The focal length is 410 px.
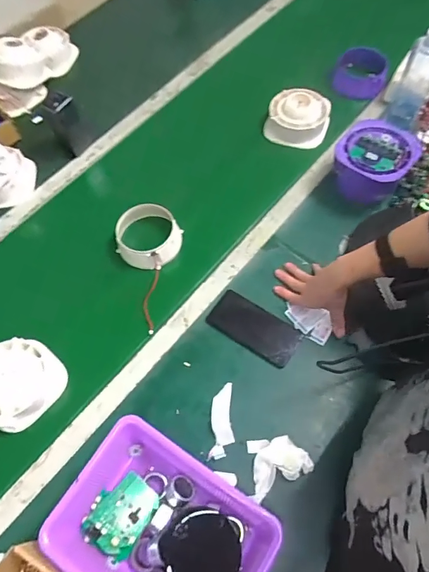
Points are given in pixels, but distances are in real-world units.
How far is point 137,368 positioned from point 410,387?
17.43 inches

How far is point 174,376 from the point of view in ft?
2.237

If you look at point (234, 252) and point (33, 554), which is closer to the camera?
point (33, 554)

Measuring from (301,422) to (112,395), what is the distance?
0.313m

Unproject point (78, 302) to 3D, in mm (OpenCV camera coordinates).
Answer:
(-383, 45, 1145)

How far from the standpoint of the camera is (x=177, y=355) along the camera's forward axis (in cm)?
69.9

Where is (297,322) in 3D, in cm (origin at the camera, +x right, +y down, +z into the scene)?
(14.7, 6.4, 71.9)

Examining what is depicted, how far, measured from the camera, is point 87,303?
115.7 cm

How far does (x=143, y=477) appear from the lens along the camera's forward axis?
612 mm

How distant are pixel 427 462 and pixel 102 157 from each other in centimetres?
83.2

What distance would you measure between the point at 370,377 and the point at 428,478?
15.15 inches

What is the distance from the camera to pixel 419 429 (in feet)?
1.136

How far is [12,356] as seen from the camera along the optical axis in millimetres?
676

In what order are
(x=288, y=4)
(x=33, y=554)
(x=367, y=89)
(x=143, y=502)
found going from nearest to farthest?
(x=33, y=554) → (x=143, y=502) → (x=367, y=89) → (x=288, y=4)

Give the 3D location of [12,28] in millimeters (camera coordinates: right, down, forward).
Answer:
(-1042, -1330, 2109)

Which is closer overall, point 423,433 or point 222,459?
point 423,433

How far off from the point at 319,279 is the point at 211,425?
29.1 cm

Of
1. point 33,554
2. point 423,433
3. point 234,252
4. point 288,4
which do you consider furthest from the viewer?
point 288,4

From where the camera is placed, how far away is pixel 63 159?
3.030 ft

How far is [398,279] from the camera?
0.585m

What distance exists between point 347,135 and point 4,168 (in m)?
0.682

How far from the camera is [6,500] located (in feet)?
2.021

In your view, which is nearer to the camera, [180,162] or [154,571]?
[154,571]
